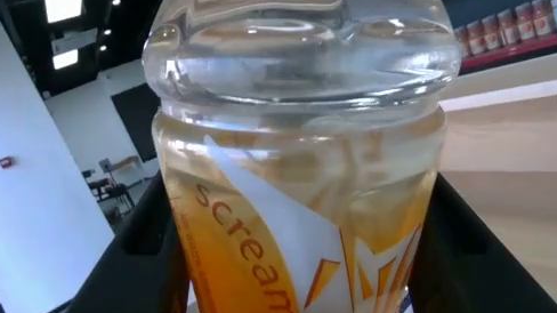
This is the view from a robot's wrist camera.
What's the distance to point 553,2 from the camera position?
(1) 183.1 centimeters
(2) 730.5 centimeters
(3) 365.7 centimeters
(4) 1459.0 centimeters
1
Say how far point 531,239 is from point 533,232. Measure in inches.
0.6 inches
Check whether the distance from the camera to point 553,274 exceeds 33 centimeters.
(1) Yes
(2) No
1
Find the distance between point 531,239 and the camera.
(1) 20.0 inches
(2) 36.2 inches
1
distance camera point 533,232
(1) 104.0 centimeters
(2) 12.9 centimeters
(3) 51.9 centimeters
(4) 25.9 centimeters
3
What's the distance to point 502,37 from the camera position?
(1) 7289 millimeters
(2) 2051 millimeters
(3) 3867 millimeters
2
